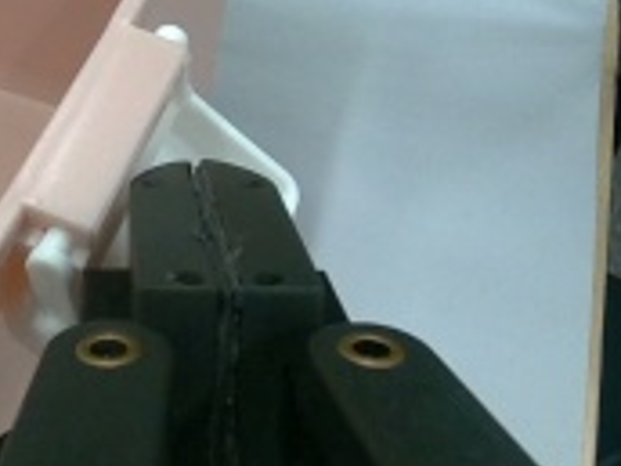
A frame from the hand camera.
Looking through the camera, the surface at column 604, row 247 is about 274 millimetres away.
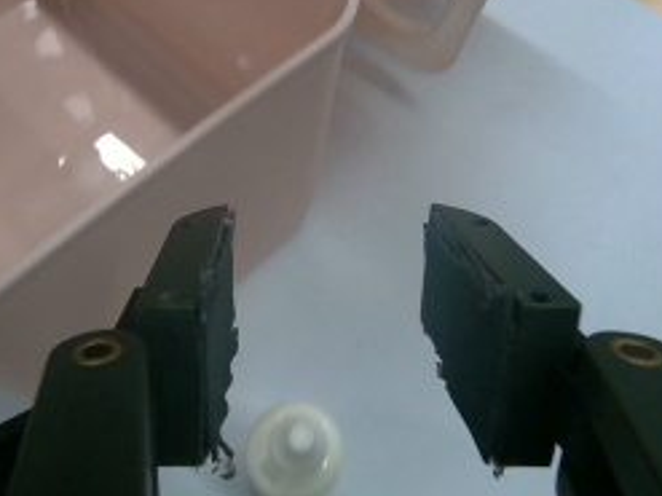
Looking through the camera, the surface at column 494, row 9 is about 338 millimetres away.
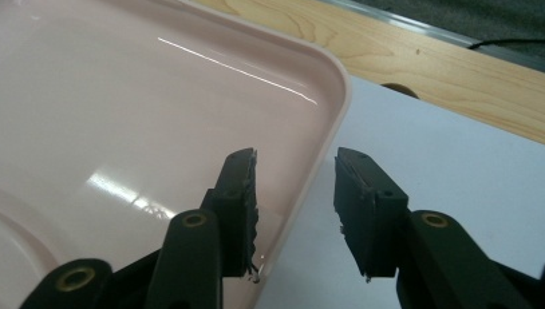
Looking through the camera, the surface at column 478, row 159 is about 211 millimetres away.
